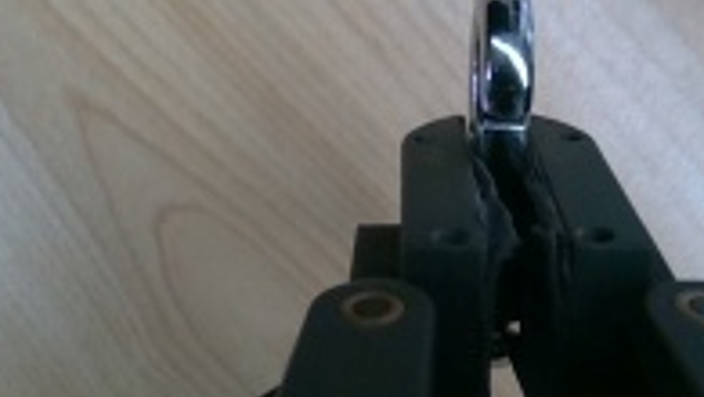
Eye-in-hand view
Prompt: Camera distance of the surface at (30, 171)? No need to be exact.
Response: Roughly 17 cm.

Prompt: What's the distance to the surface at (666, 218) from the camera position? No need to be exact.
Response: Roughly 17 cm.

Prompt: Check which of the surface at (12, 377) and the surface at (525, 214) is farther from the camera.
Response: The surface at (12, 377).

